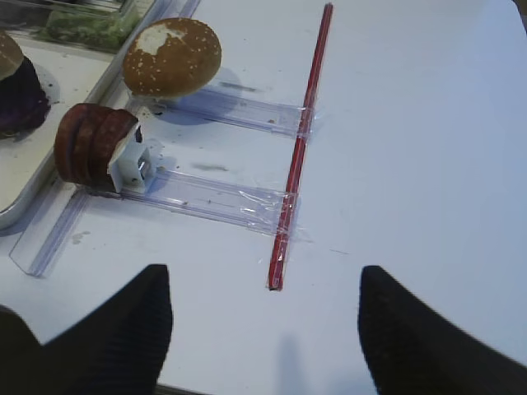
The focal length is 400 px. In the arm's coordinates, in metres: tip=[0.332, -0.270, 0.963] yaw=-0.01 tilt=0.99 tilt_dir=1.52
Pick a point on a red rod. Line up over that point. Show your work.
Red rod: at (300, 140)
Going straight down, the gripper lands at: (247, 389)
Error right in the picture ≈ 0.046 m
Error up in the picture ≈ 0.215 m
Picture right, in the arm's axes = (cos(yaw), sin(yaw)) = (cos(-0.01), sin(-0.01)) = (1.000, -0.010)
Picture up, in the arm's axes = (-sin(yaw), cos(yaw)) = (0.010, 1.000)
Move = error right × picture right + error up × picture up = 0.046 × (1.000, -0.010) + 0.215 × (0.010, 1.000) = (0.048, 0.215) m
Goal = tip + move = (0.332, -0.270) + (0.048, 0.215) = (0.380, -0.055) m
Distance to move = √(0.048² + 0.215²) = 0.220 m
Lined up already (within 0.02 m)? 0.220 ≥ 0.02, so no
